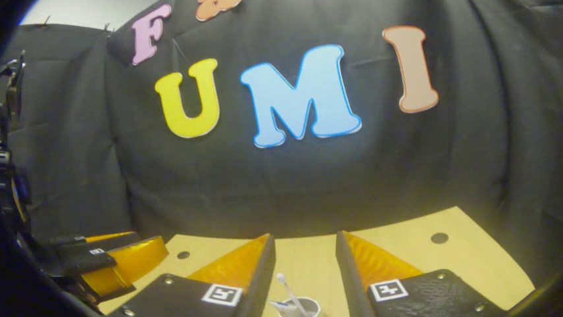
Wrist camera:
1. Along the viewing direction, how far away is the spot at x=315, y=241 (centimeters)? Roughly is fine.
Around 60 cm.
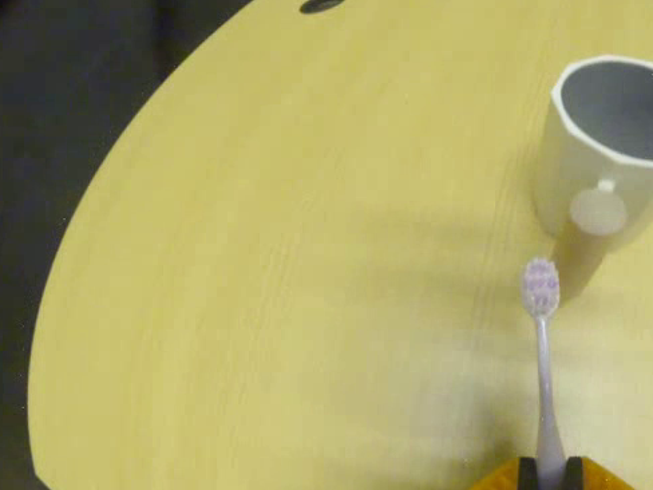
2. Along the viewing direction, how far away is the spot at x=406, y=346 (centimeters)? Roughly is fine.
Around 23 cm.
